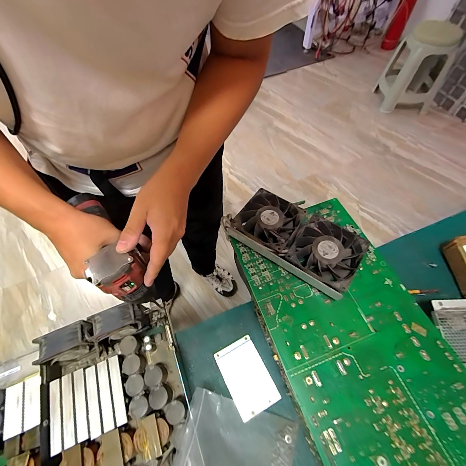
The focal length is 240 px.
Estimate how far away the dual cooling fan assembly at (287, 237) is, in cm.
37.3
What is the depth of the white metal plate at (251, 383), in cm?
40.6
